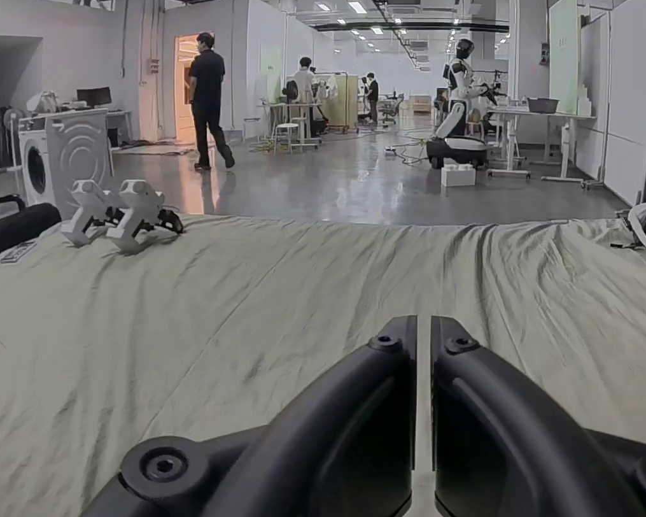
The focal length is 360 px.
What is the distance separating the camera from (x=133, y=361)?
52.5cm

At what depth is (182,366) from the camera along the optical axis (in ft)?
1.72

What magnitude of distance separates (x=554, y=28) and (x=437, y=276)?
4321mm

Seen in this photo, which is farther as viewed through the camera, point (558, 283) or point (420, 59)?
point (420, 59)

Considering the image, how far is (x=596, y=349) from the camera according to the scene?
1.416 feet

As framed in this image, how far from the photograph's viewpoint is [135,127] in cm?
658.6

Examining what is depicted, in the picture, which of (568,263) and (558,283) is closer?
(558,283)

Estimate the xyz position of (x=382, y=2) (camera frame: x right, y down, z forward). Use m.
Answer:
(0.936, -5.038, 5.897)

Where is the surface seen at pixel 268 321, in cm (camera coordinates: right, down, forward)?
(-9.5, 10.9, 62.7)

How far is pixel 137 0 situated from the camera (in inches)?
220.59

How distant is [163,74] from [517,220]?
24.480 ft

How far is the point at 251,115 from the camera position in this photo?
6.73 m

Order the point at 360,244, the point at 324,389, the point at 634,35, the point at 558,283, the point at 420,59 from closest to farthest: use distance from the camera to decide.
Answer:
the point at 324,389
the point at 558,283
the point at 360,244
the point at 634,35
the point at 420,59

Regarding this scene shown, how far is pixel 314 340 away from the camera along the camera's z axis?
571mm

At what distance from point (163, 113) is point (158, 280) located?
754.8cm

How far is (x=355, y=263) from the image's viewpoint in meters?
0.81

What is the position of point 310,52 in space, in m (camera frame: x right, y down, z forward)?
(-0.423, -4.057, 6.537)

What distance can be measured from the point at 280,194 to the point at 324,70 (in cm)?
423.3

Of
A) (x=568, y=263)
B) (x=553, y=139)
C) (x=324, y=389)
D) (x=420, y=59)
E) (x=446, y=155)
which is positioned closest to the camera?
(x=324, y=389)

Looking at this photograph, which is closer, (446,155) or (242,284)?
(242,284)

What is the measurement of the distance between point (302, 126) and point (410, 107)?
210.4 cm

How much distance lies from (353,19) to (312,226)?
6931mm

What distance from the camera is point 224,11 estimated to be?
19.778 feet
